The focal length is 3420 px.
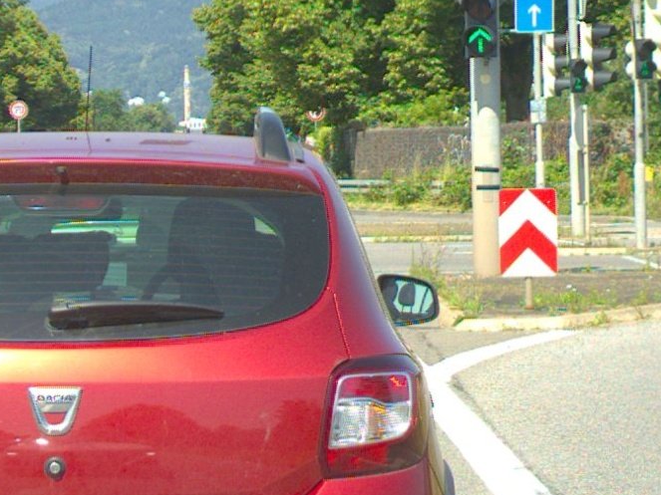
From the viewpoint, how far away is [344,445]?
7198mm

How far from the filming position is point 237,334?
23.8ft

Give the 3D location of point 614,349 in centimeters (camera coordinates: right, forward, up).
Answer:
(211, 2541, -75)

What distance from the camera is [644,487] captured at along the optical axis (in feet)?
50.2

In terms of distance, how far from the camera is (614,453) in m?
17.0

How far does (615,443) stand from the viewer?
58.0 feet

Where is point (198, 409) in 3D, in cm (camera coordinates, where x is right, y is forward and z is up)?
(-28, 714, -34)

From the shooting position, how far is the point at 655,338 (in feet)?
87.6

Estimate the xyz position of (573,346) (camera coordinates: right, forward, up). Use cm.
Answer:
(183, 2582, -74)

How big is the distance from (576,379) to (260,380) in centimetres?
1516

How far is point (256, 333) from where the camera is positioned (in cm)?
708

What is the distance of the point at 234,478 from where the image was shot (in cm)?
712

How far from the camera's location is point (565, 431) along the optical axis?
18.2 m
